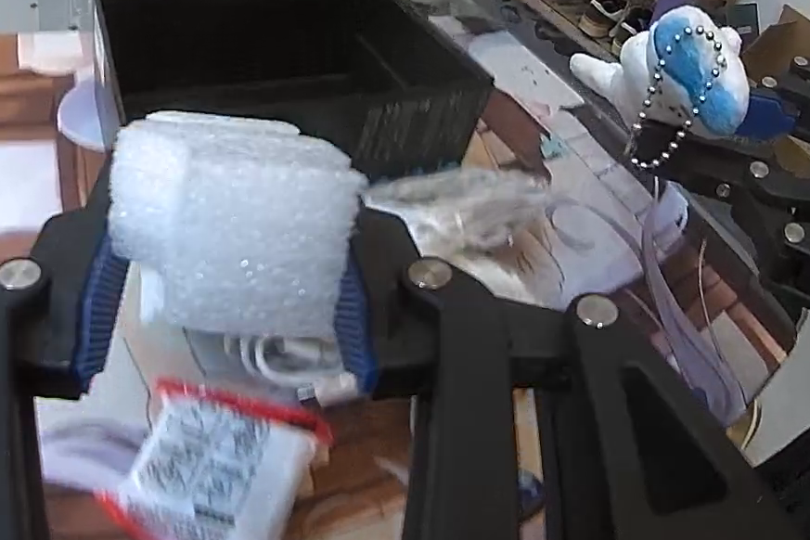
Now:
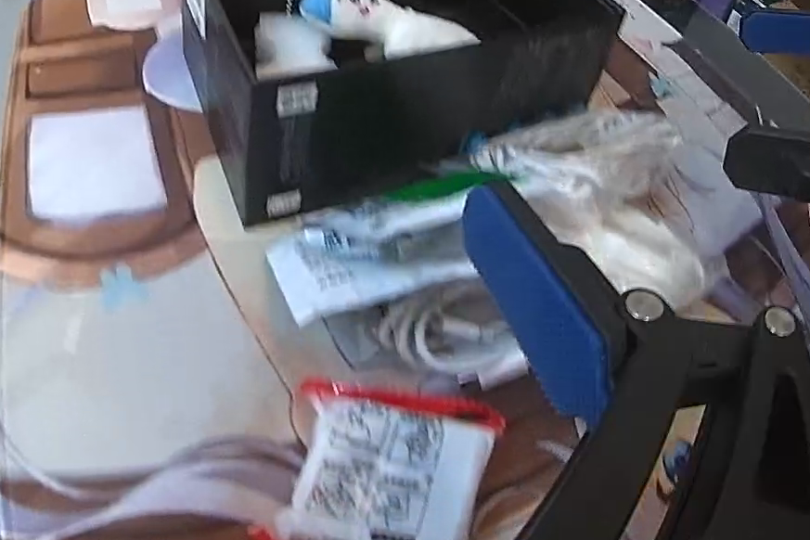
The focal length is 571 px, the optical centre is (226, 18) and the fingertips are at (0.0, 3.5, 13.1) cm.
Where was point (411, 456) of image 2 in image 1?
[237, 448]
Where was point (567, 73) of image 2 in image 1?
[433, 134]
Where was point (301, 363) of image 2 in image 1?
[160, 366]
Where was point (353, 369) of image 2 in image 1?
[204, 375]
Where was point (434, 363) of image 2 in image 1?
[271, 376]
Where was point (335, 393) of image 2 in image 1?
[183, 392]
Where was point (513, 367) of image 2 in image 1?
[349, 390]
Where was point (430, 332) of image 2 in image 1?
[272, 351]
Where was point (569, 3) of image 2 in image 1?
[443, 69]
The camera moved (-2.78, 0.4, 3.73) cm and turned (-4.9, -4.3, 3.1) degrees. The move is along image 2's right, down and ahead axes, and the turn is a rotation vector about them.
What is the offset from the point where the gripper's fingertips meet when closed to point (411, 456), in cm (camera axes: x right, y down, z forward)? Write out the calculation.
Same point in image 1: (237, 448)
Lens distortion: too large to triangulate
Estimated depth ≈ 11.2 cm
Right of the camera ≈ 4.9 cm
Down from the camera ≈ 11.6 cm
From the fingertips = (right, down, depth) − fingertips = (4.9, 11.6, 11.2) − (0.0, 3.5, 13.1) = (4.9, 8.1, -1.9) cm
Between the fingers? no
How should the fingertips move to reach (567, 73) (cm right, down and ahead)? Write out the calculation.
Same point in image 1: (433, 134)
Lens distortion: too large to triangulate
Estimated depth ≈ 21.9 cm
Right of the camera ≈ 15.0 cm
Down from the camera ≈ 2.4 cm
From the fingertips = (right, down, depth) − fingertips = (15.0, 2.4, 21.9) − (0.0, 3.5, 13.1) = (15.0, -1.1, 8.8) cm
Between the fingers? no
